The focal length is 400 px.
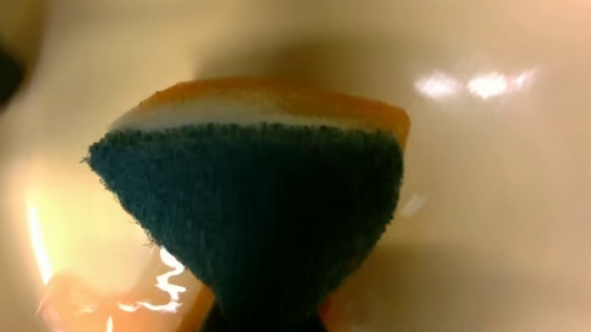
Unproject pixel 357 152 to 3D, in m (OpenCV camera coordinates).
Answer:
(0.010, -0.002, 0.068)

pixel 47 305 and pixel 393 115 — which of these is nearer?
pixel 393 115

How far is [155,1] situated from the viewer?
91 millimetres

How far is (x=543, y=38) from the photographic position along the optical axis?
8.3cm

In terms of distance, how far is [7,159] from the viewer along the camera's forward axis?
105 millimetres

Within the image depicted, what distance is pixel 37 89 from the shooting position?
3.86 inches

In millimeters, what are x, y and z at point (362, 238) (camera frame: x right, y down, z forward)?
(12, 13, 72)

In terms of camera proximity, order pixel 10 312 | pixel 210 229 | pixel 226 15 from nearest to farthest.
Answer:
pixel 210 229 → pixel 226 15 → pixel 10 312

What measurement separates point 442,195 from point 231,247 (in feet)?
0.17

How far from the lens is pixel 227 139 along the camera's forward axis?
2.53 inches

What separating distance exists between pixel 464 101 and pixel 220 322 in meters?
0.07

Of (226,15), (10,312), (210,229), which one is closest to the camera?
(210,229)

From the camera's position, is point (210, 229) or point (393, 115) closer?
point (210, 229)

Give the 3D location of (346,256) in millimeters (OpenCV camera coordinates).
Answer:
(9, 16, 72)

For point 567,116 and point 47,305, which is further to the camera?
point 47,305

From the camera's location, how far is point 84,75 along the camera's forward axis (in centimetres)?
9.7

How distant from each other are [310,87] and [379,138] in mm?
25

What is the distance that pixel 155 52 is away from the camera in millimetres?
95

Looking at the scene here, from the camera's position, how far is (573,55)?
82 mm

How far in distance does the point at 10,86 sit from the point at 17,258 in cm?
5.4

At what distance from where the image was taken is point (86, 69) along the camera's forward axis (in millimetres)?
97

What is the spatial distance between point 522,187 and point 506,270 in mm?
20

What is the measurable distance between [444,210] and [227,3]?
2.74 inches
